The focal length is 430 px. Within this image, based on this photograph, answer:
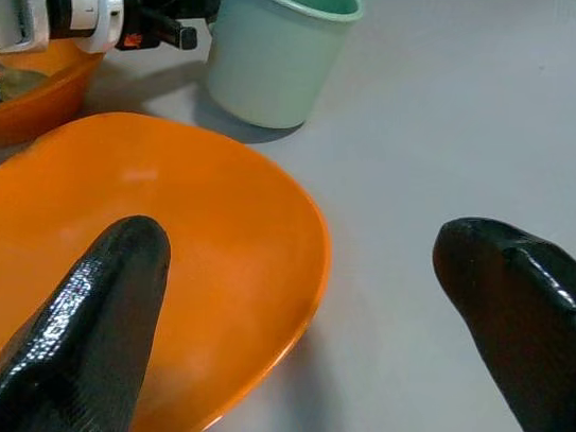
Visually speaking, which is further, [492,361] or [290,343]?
[290,343]

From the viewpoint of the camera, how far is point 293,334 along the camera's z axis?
0.567ft

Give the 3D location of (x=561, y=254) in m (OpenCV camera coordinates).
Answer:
(0.046, 0.006, 0.075)

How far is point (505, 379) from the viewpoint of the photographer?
8.1cm

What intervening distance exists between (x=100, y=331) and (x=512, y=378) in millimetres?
70

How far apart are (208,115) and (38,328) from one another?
257 millimetres

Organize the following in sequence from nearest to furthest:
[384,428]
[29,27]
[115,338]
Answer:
[115,338] < [384,428] < [29,27]

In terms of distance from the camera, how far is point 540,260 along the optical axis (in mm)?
73

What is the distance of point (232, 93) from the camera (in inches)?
10.60

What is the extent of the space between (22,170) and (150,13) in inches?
4.47

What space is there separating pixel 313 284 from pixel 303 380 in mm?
38

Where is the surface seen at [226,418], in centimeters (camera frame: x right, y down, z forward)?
(-2.3, 7.5, 16.1)

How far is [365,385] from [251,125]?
0.593ft

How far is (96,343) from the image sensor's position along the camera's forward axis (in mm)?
62

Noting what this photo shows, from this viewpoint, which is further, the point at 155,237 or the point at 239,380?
the point at 239,380

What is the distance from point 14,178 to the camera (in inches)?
9.14

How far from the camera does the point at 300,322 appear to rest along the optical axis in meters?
0.177

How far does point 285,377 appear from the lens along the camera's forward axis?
6.68 inches

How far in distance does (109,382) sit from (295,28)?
213 mm

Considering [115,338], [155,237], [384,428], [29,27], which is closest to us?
[115,338]

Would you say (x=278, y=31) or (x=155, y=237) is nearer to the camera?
(x=155, y=237)

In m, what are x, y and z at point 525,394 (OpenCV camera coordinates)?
(0.040, 0.030, 0.075)

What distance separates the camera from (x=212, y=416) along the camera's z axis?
156 mm
